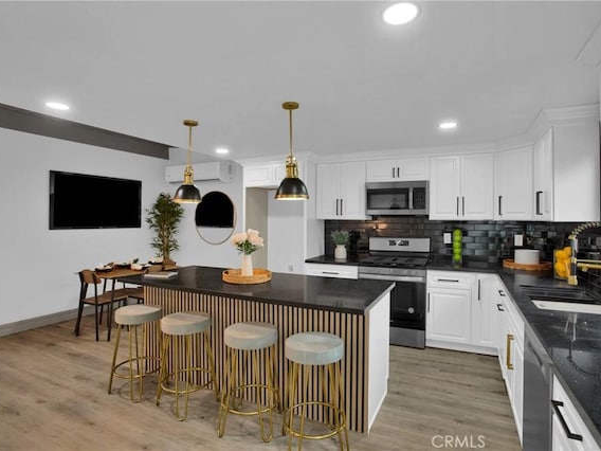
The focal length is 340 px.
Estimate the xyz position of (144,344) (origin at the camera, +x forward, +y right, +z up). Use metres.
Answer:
(3.15, -1.42, -1.09)

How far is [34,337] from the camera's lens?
13.9 ft

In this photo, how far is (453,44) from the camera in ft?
5.56

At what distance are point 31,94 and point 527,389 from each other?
375 centimetres

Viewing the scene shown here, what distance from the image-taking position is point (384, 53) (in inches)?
70.7

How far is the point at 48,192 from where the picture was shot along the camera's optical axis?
185 inches

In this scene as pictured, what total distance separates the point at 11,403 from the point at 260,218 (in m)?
3.18

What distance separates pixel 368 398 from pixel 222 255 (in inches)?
158

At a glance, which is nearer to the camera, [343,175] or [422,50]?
[422,50]

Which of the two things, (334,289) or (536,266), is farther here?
(536,266)

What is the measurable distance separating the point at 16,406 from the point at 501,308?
3985mm

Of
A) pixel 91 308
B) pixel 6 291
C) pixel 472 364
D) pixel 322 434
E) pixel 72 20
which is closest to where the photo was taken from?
pixel 72 20

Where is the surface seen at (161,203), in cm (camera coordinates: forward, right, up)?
(592, -239, 37)

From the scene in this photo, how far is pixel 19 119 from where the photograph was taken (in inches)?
175

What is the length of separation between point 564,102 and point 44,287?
609cm

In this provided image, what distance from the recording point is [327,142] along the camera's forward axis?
3.80 metres

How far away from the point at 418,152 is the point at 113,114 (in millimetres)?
3244

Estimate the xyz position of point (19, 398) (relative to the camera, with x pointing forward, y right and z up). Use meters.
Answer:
(2.78, -2.23, -1.38)

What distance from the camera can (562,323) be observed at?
168 cm

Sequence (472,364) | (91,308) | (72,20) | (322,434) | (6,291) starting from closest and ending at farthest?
(72,20), (322,434), (472,364), (6,291), (91,308)

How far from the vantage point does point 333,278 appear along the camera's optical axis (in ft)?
9.77

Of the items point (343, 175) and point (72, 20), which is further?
point (343, 175)

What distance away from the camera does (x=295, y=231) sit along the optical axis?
488 centimetres
